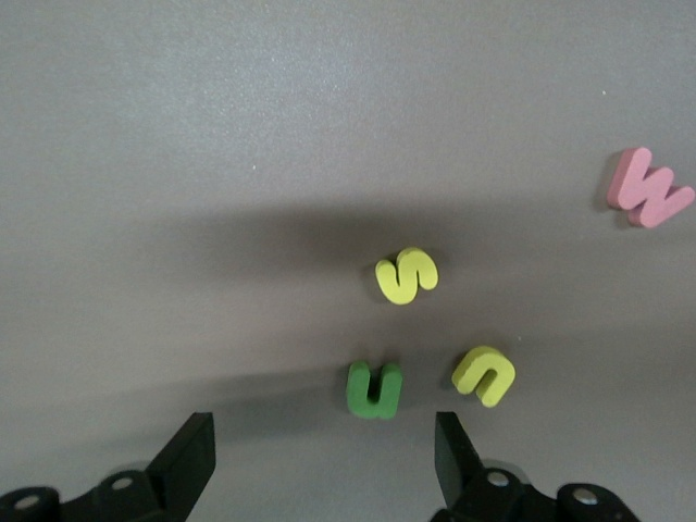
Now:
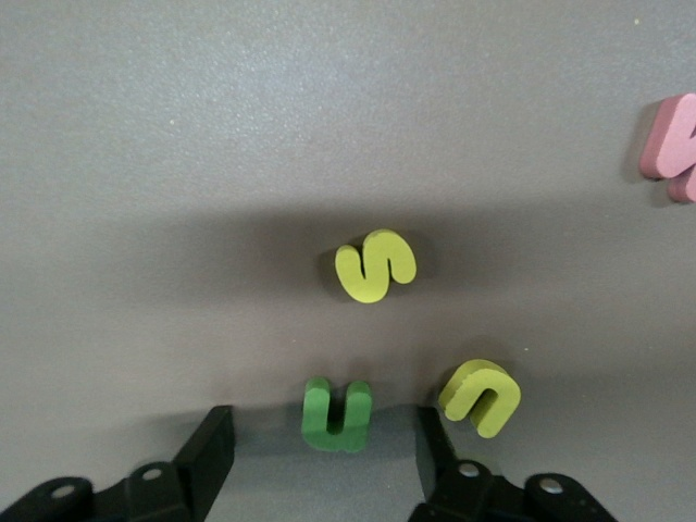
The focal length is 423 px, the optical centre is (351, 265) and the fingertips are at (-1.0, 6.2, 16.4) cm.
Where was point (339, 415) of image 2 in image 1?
[375, 390]
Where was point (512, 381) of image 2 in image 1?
[509, 363]
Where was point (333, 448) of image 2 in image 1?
[371, 415]
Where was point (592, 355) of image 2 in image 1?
[570, 343]
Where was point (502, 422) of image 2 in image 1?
[501, 395]
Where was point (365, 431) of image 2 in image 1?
[397, 401]
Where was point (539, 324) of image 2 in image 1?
[530, 319]
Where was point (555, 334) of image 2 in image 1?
[541, 326]
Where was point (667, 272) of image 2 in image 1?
[627, 279]
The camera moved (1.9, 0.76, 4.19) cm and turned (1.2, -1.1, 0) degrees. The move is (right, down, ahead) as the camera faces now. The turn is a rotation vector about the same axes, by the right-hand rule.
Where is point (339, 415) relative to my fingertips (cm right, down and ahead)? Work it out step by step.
Match in image 1: (375, 390)
Lens distortion: small
With the camera's turn undone = (375, 390) rotated by (-1.2, 1.1, 0) degrees = (383, 400)
Disparity in x = 383 - 339 = 44 px
Pixels from centre = 383 - 351 = 32 px
Depth = (focal length × move right - pixels from centre × move ahead) / disparity = (423 × 1.9 - 32 × 4.19) / 44 = (803.7 - 134.08) / 44 = 669.62 / 44 = 15.2 cm
Right of the camera = (x - centre x) × depth / focal length = (339 - 351) × 15.2 / 423 = -0.4 cm
Down from the camera = (y - centre y) × depth / focal length = (415 - 265) × 15.2 / 423 = 5.4 cm
Offset = (right, down, depth) - fingertips = (-0.4, 5.4, 15.2) - (-1.0, 6.2, 16.4) = (0.6, -0.8, -1.2) cm
Would closing now pinch that exact spot? yes
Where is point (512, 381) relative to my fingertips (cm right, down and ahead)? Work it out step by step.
Match in image 1: (509, 363)
Lens distortion: small
With the camera's turn undone = (509, 363) rotated by (-1.2, 1.1, 0) degrees = (519, 373)
Disparity in y = 373 - 381 = -8 px, too small to triangulate
Depth ≈ 14.4 cm
Right of the camera = (x - centre x) × depth / focal length = (512 - 351) × 14.4 / 423 = 5.5 cm
Down from the camera = (y - centre y) × depth / focal length = (381 - 265) × 14.4 / 423 = 3.9 cm
Offset = (right, down, depth) - fingertips = (5.5, 3.9, 14.4) - (-1.0, 6.2, 16.4) = (6.5, -2.3, -2.0) cm
Would closing now pinch that exact spot? no
